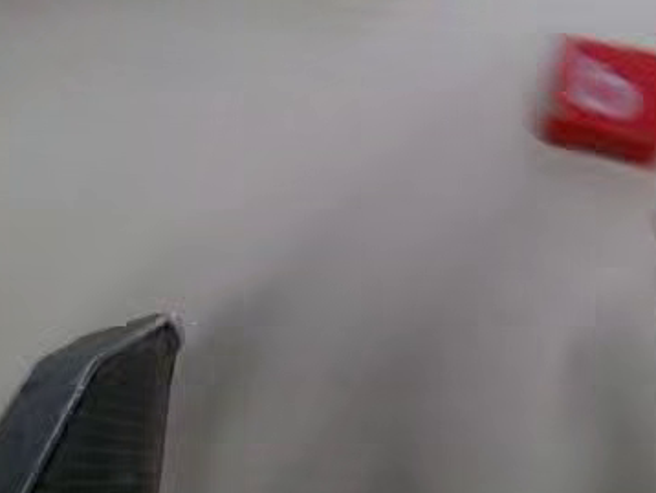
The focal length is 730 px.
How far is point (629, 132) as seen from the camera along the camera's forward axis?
15.3 cm

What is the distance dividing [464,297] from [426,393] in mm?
22

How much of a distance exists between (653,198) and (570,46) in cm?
4.3

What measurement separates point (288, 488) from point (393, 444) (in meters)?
0.02

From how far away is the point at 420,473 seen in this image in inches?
4.56

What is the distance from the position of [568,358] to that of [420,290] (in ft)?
0.10

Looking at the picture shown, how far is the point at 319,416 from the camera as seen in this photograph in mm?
122

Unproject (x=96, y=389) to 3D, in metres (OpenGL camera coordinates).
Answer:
(-0.023, -0.015, -0.073)

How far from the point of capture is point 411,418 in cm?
12.2

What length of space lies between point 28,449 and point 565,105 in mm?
132

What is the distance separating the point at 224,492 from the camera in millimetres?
113

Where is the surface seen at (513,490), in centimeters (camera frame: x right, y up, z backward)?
(3.0, -3.9, -11.3)

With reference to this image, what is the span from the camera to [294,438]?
0.12 metres

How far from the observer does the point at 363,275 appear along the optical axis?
139mm

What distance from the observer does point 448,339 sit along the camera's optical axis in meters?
0.13

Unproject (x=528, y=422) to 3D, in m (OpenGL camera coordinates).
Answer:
(0.034, -0.030, -0.120)

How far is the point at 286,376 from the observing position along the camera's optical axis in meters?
0.13
